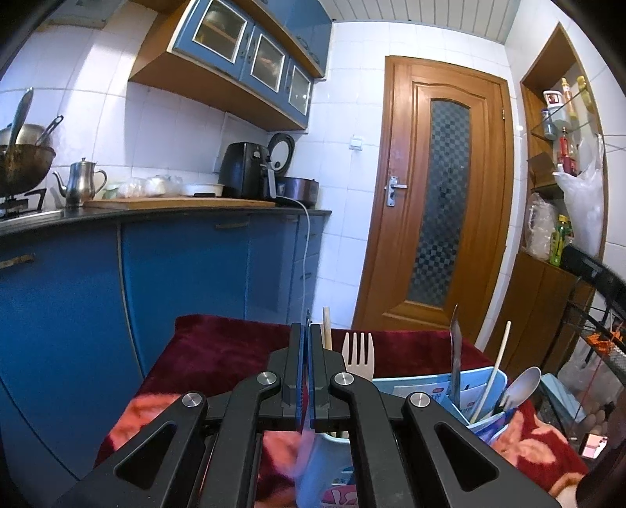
**Could you estimate how far the pale stick near (x=498, y=359) is from the camera? Answer in a sentence.**
It's 6.7 inches away.

**From where this photo was taken, how far away is the wooden door near (x=442, y=195)? Tell me briefly.**
Roughly 46.8 inches from the viewpoint.

**what depth is the red patterned cloth near (x=219, y=351) at
Tell me briefly.**
Around 13.0 inches.

**How far is the worktop near (x=176, y=273) from where the picture was taken? Tell me briefly.**
Around 21.5 inches.

**How far does the camera sit from the knife near (x=454, y=351)? Tell me briefly.**
Maybe 6.2 inches.

**I'd like to know the distance between the worktop near (x=176, y=273) and the knife near (x=454, y=351). Answer in a sentence.**
They're about 23.4 inches apart.

